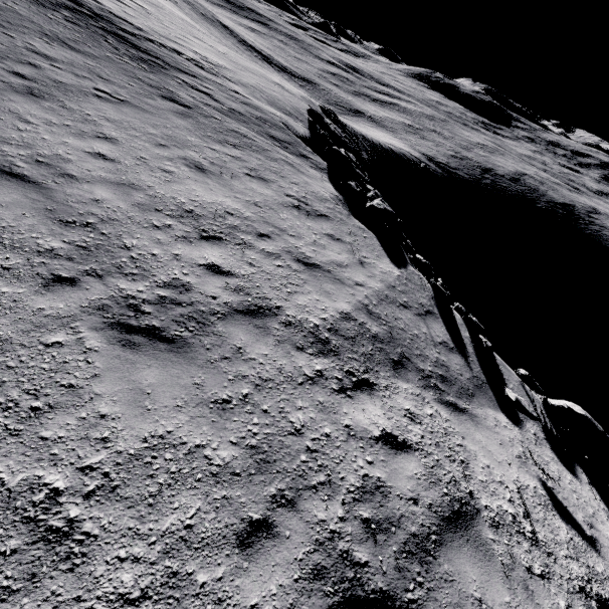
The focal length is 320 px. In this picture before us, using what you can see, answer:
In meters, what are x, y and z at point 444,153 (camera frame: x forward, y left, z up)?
(72.47, -31.40, 33.89)

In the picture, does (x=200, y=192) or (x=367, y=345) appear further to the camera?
(x=200, y=192)

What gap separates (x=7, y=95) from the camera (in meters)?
7.41

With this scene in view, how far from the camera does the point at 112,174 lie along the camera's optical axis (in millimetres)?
6806

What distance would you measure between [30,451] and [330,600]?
3.19 metres

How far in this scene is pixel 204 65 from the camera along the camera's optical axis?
17130mm

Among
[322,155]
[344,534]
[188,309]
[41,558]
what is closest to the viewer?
[41,558]

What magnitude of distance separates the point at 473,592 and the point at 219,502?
3.03 m

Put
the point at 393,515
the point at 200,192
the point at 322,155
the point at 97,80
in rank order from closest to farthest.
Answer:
1. the point at 393,515
2. the point at 200,192
3. the point at 97,80
4. the point at 322,155

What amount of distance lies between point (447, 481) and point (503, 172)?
9270 centimetres

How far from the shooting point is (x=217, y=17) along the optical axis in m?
64.5

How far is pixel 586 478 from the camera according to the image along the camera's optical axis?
700 cm

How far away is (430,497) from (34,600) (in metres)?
4.14

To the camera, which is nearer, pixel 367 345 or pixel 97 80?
pixel 367 345

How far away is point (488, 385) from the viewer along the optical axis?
7924 mm

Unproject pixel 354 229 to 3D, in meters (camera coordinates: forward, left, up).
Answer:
(9.95, -1.53, 2.31)

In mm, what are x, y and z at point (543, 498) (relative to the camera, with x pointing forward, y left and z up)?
(5525, -4078, -3323)

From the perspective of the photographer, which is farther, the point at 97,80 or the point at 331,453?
the point at 97,80

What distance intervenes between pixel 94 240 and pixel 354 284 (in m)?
5.21

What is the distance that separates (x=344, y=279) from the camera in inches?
298

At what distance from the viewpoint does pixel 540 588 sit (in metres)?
3.95

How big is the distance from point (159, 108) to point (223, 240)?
23.3 ft

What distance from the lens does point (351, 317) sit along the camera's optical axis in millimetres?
6634
